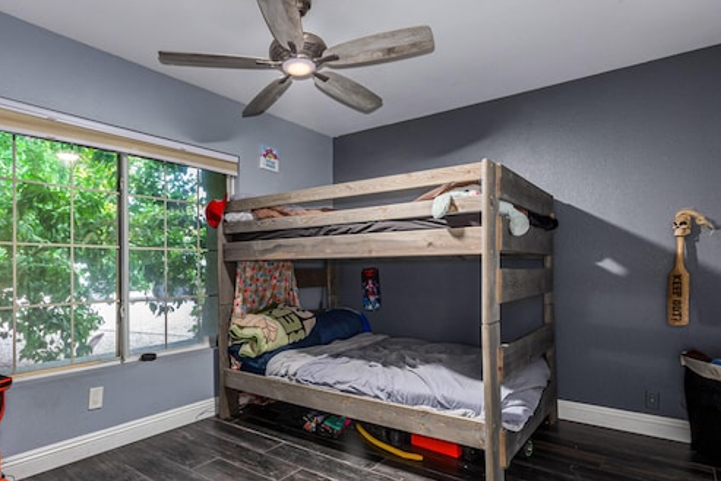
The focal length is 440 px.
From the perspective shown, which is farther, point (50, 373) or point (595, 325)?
point (595, 325)

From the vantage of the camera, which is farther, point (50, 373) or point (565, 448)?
point (565, 448)

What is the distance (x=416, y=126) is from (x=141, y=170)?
2.29m

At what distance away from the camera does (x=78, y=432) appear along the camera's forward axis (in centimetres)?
234

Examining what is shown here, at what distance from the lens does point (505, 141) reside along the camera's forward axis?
3.49 meters

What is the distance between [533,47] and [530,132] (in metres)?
0.76

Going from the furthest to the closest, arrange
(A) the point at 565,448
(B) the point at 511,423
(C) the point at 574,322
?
(C) the point at 574,322 > (A) the point at 565,448 > (B) the point at 511,423

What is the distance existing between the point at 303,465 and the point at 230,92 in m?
2.57

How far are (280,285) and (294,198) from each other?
39.5 inches

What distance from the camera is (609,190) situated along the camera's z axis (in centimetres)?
309

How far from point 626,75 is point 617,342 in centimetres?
175

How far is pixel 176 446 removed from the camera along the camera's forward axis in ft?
8.38

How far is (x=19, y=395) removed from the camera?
212 cm

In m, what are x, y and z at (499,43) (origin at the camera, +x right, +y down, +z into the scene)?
(0.79, -1.13, 2.68)

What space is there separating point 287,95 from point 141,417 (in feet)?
8.03

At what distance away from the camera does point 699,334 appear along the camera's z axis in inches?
110

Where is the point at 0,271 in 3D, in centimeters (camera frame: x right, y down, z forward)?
(-190, 16, 218)

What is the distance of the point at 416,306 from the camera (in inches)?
150

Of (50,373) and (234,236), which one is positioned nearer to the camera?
(50,373)

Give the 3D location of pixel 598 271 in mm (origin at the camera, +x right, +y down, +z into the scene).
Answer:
(1583, 213, 3100)

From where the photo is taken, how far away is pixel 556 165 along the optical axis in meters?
3.28

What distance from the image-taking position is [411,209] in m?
2.29

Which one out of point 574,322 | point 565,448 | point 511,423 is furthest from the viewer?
point 574,322
